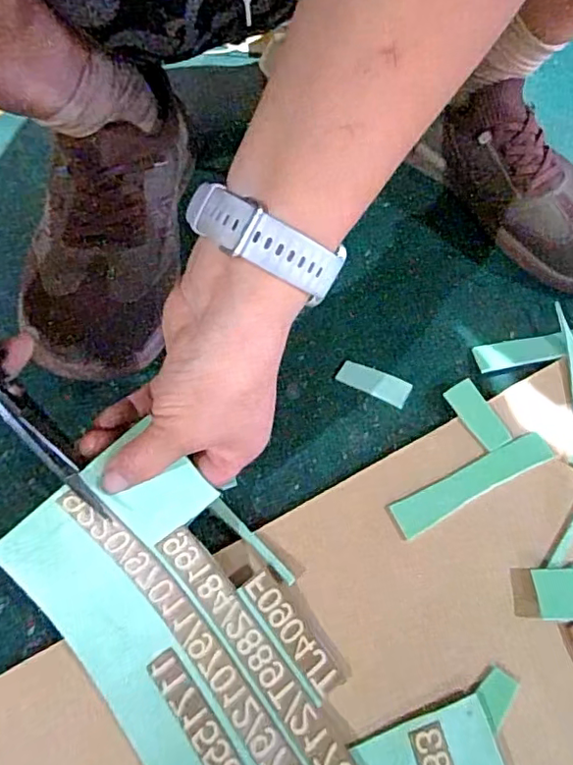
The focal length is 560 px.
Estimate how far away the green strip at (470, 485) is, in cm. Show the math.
Opposite edges: (395, 524), (547, 443)
Physical size ≈ 10.4 cm
Size in pixels = √((547 - 395)² + (524 - 443)²) = 172 px
Depth = focal length × physical size / size in pixels = 560 × 10.4 / 172 = 33.9 cm
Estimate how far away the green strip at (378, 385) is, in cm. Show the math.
Opposite edges: (340, 367), (407, 398)
Physical size ≈ 5.0 cm
Size in pixels = √((407 - 340)² + (398 - 367)²) = 74 px
Depth = focal length × physical size / size in pixels = 560 × 5.0 / 74 = 37.8 cm
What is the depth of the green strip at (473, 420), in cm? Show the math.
Opposite edges: (454, 385), (501, 446)
Physical size ≈ 5.0 cm
Size in pixels = √((501 - 454)² + (446 - 385)²) = 77 px
Depth = focal length × physical size / size in pixels = 560 × 5.0 / 77 = 36.4 cm
